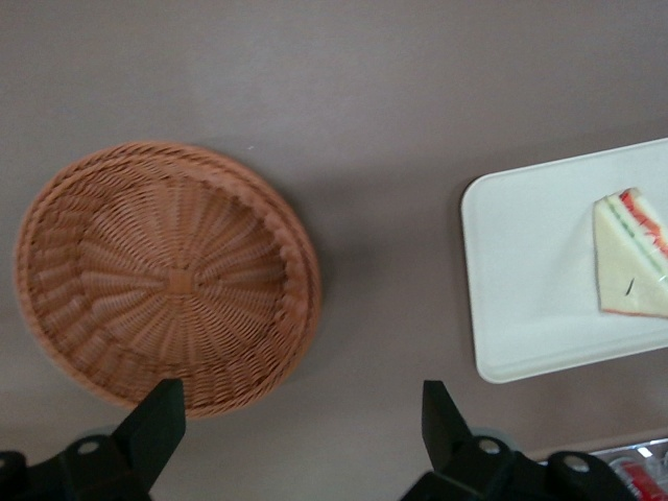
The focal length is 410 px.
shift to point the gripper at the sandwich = right: 32 centimeters; up: 1 centimeter
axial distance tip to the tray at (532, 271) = 31 centimeters
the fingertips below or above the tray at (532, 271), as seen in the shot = below
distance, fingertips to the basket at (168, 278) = 32 centimeters
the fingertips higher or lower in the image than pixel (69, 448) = higher
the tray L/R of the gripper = right
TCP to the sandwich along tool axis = 26 centimeters
